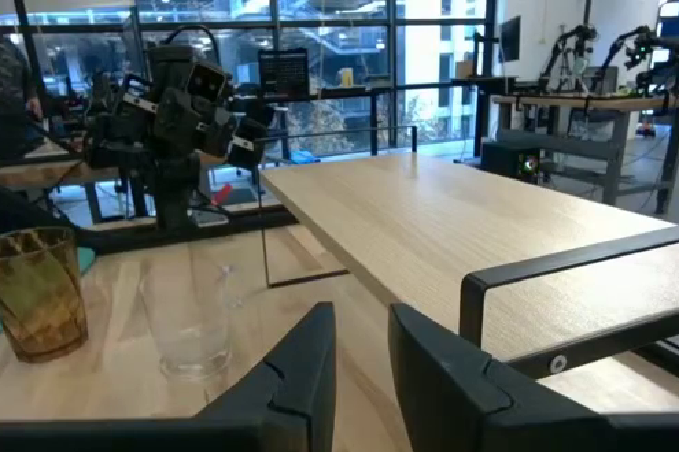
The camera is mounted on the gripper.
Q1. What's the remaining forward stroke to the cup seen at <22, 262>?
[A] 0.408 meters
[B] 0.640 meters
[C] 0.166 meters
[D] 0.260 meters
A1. [D] 0.260 meters

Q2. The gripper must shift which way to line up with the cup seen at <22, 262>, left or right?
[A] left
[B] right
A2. [A] left

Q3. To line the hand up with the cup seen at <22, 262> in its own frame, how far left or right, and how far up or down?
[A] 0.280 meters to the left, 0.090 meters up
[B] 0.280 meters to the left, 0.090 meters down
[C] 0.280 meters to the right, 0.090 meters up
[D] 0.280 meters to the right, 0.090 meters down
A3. [B] 0.280 meters to the left, 0.090 meters down

